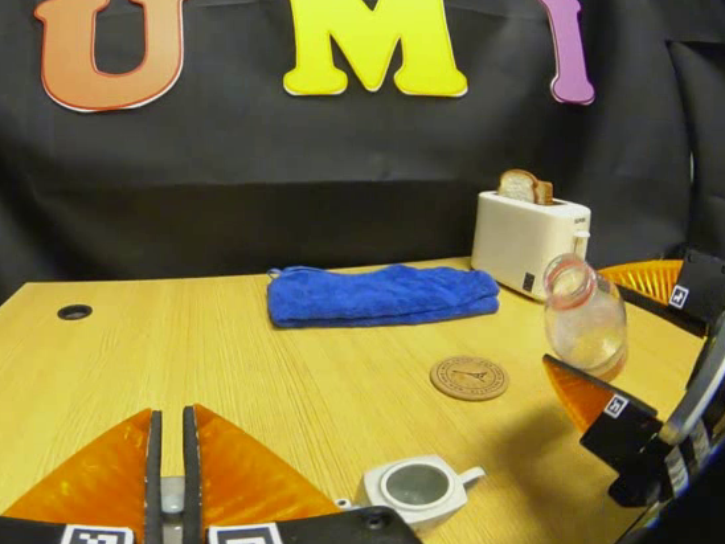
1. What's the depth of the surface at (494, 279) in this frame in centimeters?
It's roughly 69.3 cm from the lens.
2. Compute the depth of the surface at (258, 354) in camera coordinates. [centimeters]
The depth is 48.3 cm.
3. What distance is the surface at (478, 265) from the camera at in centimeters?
Around 80.7 cm.
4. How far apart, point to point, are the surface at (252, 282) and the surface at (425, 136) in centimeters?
Roughly 43.9 cm.
